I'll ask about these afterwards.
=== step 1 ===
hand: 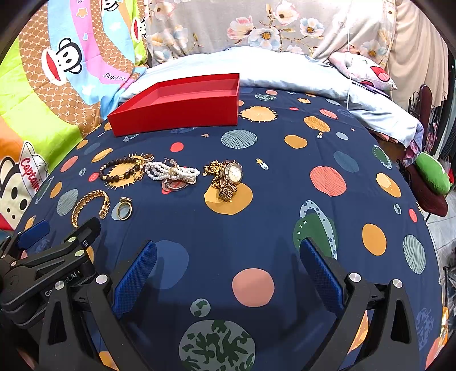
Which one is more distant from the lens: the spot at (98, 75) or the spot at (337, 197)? The spot at (98, 75)
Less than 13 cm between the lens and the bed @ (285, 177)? No
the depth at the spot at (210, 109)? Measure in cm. 24.6 cm
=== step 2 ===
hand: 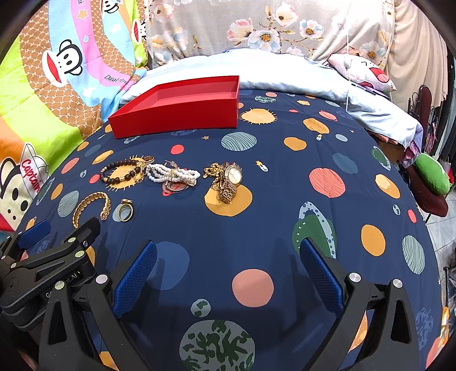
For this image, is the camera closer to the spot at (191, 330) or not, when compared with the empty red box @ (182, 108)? Yes
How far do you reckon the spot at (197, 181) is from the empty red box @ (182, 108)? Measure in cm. 13.4 cm
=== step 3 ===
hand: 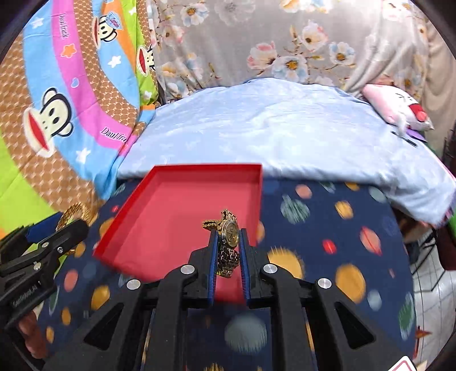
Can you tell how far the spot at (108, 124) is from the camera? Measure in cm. 49.1 cm
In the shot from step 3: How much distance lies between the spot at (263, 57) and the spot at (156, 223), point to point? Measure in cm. 99.0 cm
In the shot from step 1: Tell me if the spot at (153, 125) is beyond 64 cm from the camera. No
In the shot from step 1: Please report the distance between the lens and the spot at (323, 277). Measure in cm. 7.6 cm
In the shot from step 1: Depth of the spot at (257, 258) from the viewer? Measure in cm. 12.7 cm
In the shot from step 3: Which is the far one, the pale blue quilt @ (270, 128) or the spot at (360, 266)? The pale blue quilt @ (270, 128)
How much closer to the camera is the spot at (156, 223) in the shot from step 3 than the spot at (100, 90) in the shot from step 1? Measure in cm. 8.5 cm
